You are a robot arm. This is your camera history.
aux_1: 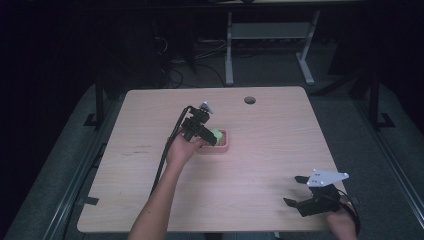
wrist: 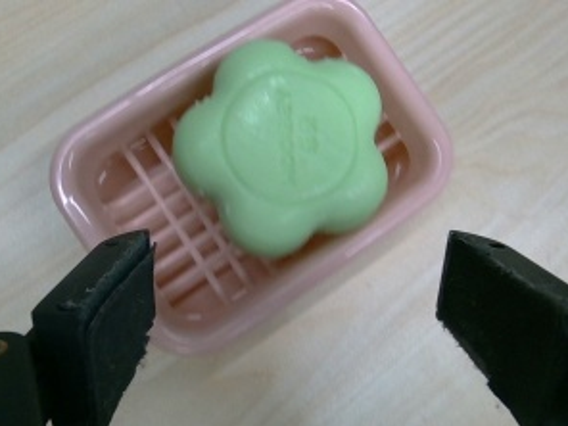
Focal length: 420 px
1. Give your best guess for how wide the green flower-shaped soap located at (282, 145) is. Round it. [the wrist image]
Roughly 6 cm.
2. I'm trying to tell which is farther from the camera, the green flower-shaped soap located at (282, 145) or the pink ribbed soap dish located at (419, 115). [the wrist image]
I think the pink ribbed soap dish.
